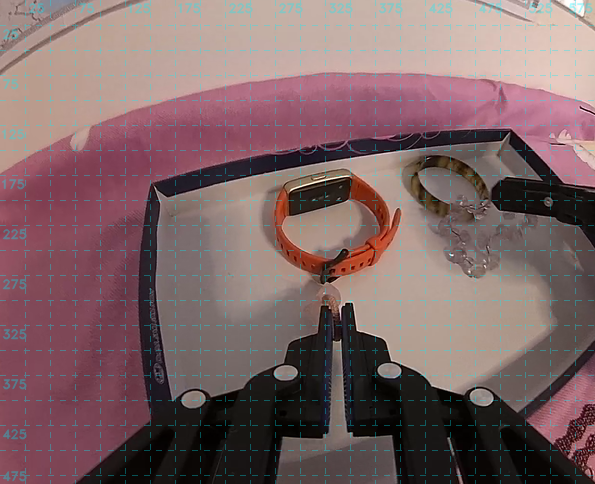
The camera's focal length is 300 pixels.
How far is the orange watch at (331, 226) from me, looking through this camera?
That's 18 centimetres.
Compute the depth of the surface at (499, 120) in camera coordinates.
Close to 27 centimetres.
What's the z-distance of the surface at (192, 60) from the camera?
Close to 20 centimetres.
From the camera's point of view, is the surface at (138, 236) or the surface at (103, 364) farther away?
I think the surface at (138, 236).
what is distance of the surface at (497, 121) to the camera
The depth is 28 centimetres.
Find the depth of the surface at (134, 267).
17 centimetres from the camera.
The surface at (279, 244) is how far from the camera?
It's 16 centimetres away.
